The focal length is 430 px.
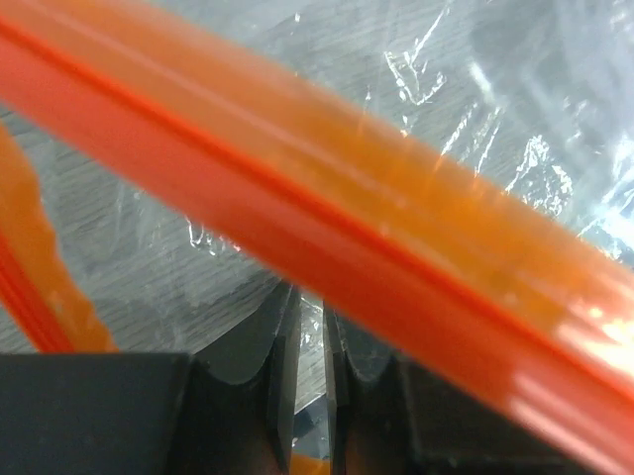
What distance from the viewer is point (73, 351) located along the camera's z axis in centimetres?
12.4

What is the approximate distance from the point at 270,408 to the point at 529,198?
0.17 meters

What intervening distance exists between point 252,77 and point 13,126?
0.07 meters

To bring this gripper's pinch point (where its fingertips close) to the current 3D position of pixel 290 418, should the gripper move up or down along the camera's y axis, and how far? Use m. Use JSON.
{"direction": "down", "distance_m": 0.032}

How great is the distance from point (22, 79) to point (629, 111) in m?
0.27

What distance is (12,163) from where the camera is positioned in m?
0.11

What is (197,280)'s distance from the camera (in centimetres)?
13.8

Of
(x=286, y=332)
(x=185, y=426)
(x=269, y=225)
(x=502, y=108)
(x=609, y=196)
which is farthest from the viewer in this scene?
(x=609, y=196)

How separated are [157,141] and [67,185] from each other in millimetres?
28

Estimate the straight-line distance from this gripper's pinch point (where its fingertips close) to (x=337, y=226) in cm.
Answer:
2.5

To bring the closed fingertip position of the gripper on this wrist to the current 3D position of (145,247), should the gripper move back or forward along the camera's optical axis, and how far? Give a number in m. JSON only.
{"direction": "back", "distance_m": 0.019}

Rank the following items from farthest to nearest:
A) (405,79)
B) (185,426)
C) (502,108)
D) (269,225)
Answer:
(502,108) → (405,79) → (269,225) → (185,426)

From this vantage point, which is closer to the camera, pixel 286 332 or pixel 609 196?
pixel 286 332

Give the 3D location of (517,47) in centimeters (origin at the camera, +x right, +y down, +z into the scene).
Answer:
(8.8, -8.3, 18.7)

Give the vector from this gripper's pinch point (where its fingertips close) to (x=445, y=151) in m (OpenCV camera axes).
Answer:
(0.056, -0.054, 0.028)

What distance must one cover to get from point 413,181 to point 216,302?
0.298ft

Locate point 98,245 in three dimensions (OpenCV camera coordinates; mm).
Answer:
(-64, 2, 124)

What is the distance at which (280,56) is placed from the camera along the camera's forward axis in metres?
0.14

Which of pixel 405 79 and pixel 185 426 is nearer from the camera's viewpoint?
pixel 185 426

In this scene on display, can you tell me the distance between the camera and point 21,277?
0.384 ft

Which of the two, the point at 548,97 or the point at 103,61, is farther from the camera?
the point at 548,97

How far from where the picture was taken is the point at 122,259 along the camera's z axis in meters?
0.13

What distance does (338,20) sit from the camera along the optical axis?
0.15 metres

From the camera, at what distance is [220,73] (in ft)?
0.45

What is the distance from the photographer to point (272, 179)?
0.14m

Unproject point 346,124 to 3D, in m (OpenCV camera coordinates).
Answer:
(0.011, -0.042, 0.159)

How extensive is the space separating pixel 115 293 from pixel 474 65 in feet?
0.53
